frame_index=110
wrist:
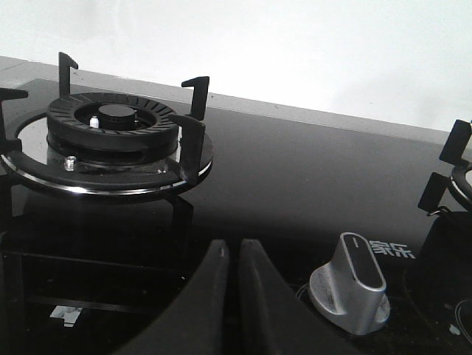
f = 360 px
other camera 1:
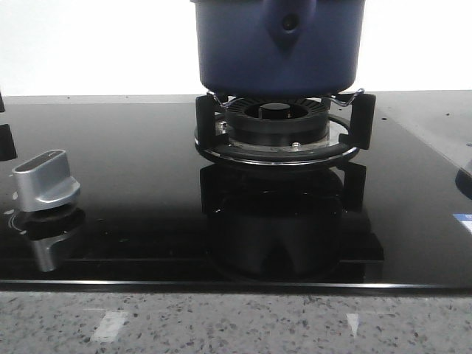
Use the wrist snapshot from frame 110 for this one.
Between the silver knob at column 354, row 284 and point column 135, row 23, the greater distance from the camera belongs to point column 135, row 23.
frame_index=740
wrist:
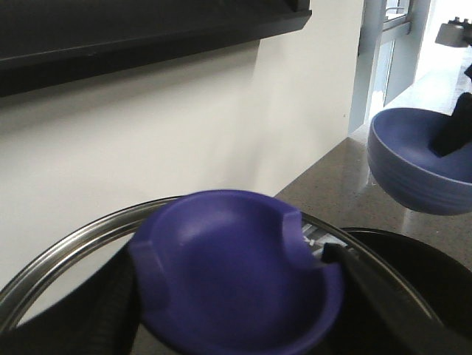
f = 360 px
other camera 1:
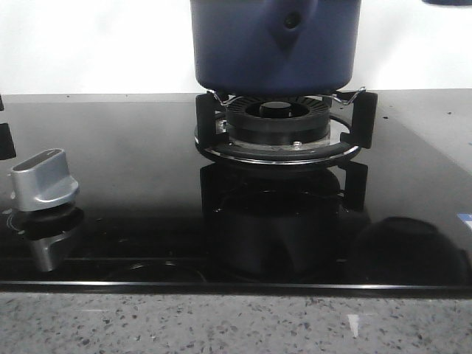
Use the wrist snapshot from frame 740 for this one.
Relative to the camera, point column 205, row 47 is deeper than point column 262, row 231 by 232mm.
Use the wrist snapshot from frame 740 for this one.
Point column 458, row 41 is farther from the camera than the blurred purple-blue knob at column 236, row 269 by 277mm.
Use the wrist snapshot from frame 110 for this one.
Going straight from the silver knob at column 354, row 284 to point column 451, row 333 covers 76mm.
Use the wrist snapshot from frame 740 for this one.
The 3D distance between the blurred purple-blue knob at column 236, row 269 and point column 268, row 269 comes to 9mm.
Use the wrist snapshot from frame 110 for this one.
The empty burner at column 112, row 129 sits 306mm from the camera.
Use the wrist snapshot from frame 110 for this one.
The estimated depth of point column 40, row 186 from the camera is 259mm.
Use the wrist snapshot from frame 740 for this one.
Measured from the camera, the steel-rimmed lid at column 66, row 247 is 165mm away.
